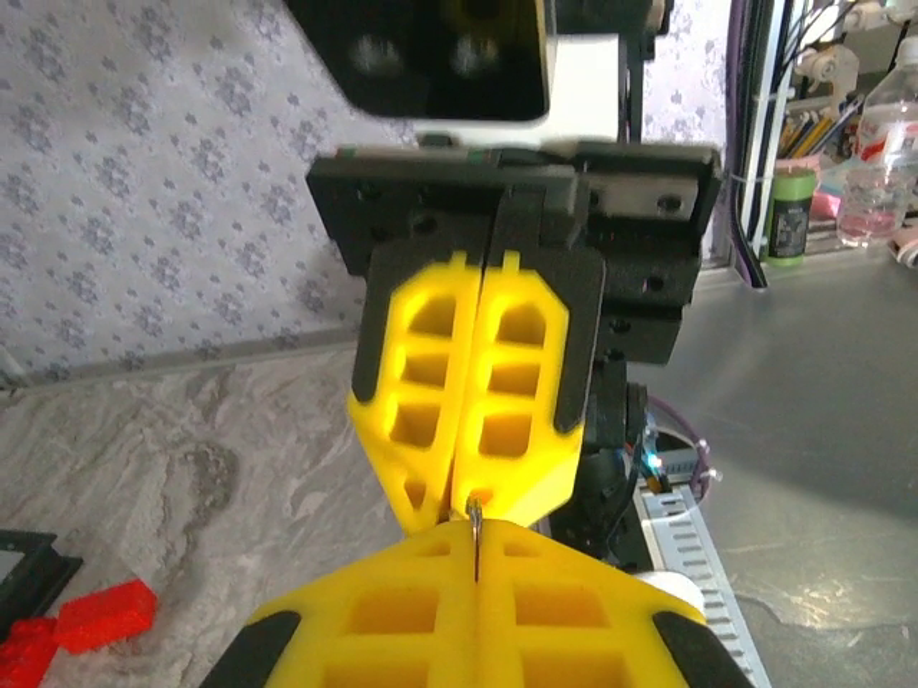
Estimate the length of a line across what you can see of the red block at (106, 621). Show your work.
Actual size: about 3.9 cm
Edge pixels: (96, 592), (113, 641)
Size in the image = sqrt((113 - 96)^2 + (641 - 592)^2) = 52 px
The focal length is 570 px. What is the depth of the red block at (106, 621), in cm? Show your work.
Depth = focal length * actual size / size in the image = 570 * 3.9 / 52 = 42.8 cm
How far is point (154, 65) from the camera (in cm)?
57.3
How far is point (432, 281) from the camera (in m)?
0.122
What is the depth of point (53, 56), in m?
0.565
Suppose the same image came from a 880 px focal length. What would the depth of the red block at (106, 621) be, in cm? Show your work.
Depth = focal length * actual size / size in the image = 880 * 3.9 / 52 = 66.0 cm
